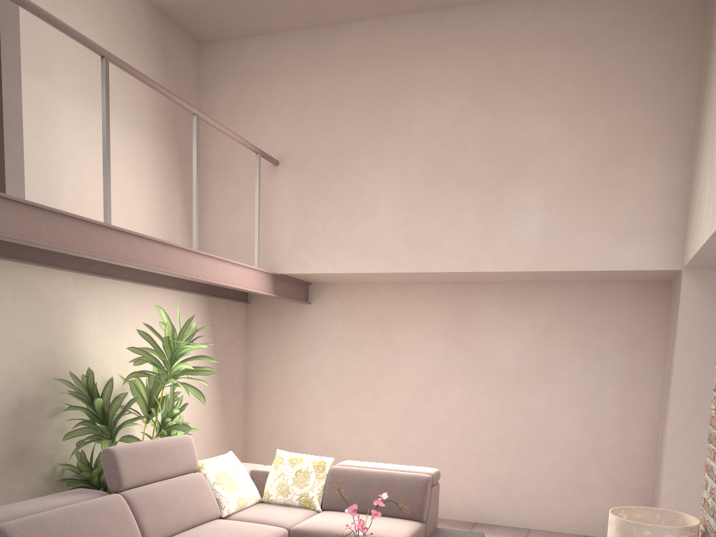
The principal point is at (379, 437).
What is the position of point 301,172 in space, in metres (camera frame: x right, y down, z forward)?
(-0.68, -2.31, 5.51)

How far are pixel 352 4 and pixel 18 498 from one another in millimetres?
4434

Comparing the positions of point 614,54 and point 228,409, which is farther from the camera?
point 228,409

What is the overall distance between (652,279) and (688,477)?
5.44ft

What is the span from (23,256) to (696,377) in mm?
4642

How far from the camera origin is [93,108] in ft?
15.1

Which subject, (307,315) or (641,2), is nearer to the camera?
(641,2)

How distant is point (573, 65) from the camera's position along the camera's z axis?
4.73m

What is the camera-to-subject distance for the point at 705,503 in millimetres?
2890

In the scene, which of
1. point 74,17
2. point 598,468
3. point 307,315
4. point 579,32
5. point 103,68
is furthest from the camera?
point 307,315

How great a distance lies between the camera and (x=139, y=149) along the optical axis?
5.07 m

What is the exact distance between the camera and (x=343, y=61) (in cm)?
528

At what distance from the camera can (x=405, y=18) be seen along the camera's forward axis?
5086mm

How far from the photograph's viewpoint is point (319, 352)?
637cm

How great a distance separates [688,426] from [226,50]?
5.02m

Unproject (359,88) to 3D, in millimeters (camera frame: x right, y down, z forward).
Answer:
(-164, -2903, 5267)

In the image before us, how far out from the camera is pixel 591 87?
185 inches

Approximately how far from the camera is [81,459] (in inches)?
174

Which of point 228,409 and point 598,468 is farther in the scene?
point 228,409

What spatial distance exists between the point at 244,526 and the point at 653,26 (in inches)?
178

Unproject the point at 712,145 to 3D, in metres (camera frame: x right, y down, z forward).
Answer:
(1.91, -1.68, 3.64)

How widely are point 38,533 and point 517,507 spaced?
4084 mm

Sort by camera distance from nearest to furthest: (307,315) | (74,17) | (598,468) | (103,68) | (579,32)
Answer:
1. (103,68)
2. (74,17)
3. (579,32)
4. (598,468)
5. (307,315)
